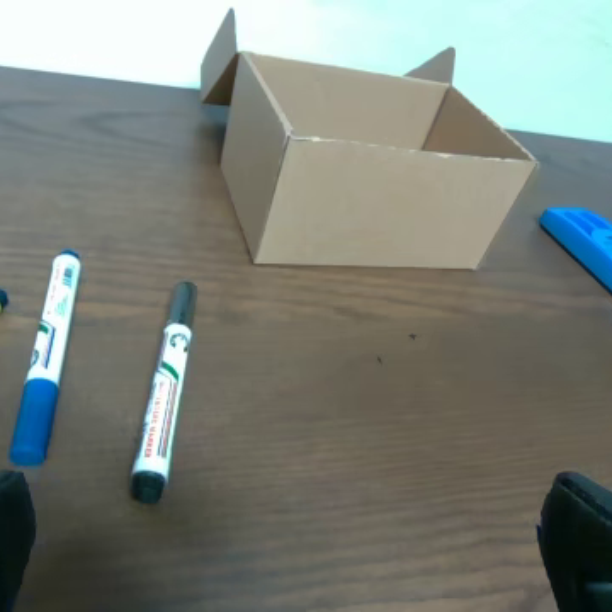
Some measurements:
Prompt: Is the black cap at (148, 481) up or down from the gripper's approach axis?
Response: down

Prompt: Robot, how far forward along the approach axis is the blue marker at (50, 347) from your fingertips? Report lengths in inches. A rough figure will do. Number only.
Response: 7

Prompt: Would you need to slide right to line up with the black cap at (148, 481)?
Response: No

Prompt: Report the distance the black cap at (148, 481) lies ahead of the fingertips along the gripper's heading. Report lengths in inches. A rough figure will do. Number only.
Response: 4

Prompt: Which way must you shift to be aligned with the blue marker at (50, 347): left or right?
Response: left

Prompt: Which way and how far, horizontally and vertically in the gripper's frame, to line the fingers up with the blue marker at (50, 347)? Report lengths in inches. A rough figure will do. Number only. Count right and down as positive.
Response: (-5, 3)

